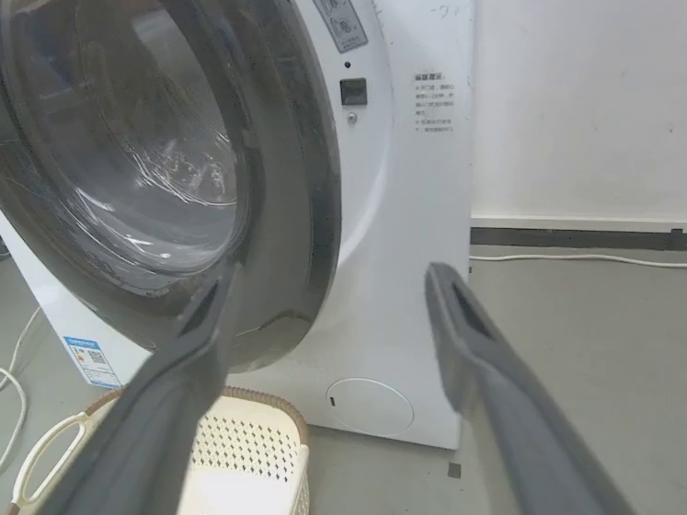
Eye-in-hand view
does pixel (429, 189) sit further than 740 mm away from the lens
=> no
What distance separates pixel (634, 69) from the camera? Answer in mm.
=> about 770 mm
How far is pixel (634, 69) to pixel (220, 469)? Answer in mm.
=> about 919 mm
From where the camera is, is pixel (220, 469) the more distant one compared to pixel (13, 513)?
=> yes
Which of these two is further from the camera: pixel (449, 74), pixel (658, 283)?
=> pixel (658, 283)
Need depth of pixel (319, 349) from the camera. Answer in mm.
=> about 548 mm
